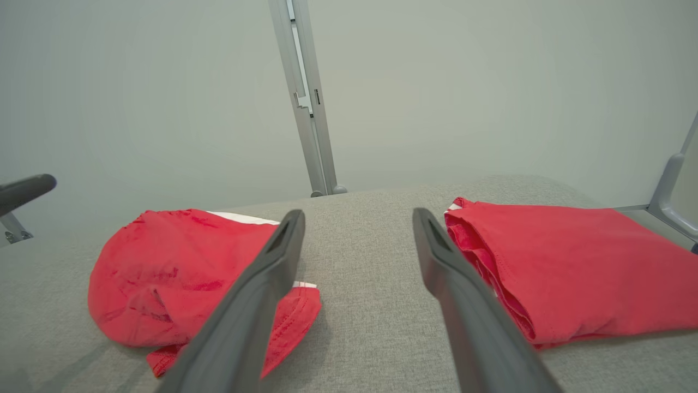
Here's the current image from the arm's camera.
Prompt: Tell me the distance from the viewpoint to the garment seen at (164, 273).
Response: 9.1 in.

Prompt: Tell me the distance from the viewpoint to the spot at pixel (573, 65).
Response: 24.5 in.

Prompt: Tell me the distance from the viewpoint to the spot at pixel (151, 13).
Response: 22.4 in.

Prompt: Tell me the distance from the viewpoint to the spot at pixel (166, 140).
Response: 27.6 in.

Prompt: Tell me the distance from the viewpoint to the spot at pixel (201, 304).
Response: 7.0 in.

Prompt: Tell me the distance from the viewpoint to the spot at pixel (388, 356).
Response: 7.9 in.

